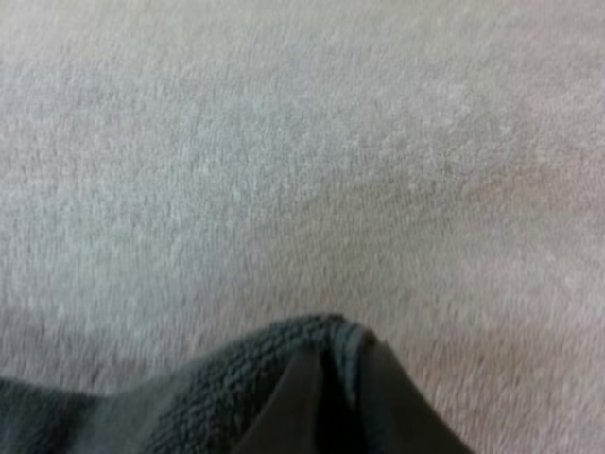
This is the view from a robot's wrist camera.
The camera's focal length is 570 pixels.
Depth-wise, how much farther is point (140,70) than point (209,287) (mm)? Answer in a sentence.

Relative to the camera, point (140,70) is deeper than point (209,287) by 47 millimetres.

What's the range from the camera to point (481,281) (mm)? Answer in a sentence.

From the lens, point (481,281) is about 244 millimetres away.

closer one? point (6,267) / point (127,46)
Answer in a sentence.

Of the two, point (6,267) and point (127,46), the one nearest the camera is point (6,267).

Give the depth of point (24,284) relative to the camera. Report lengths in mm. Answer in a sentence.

In camera coordinates, point (24,284) has a depth of 242 millimetres.

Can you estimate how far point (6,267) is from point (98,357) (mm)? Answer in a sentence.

The 3D distance between point (98,357) and point (6,267) comes to 59 millimetres.

